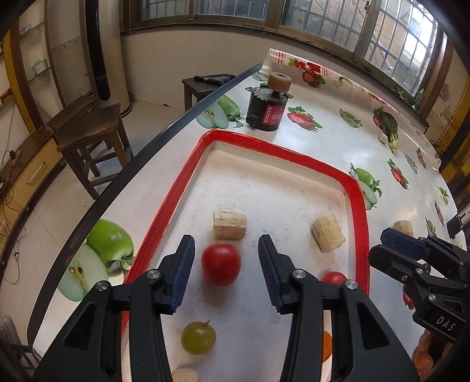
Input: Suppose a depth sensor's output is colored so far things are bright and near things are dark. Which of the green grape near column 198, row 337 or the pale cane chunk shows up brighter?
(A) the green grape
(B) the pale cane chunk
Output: B
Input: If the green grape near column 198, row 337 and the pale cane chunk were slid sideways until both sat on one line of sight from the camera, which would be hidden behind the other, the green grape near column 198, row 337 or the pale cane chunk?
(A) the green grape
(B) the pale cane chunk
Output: B
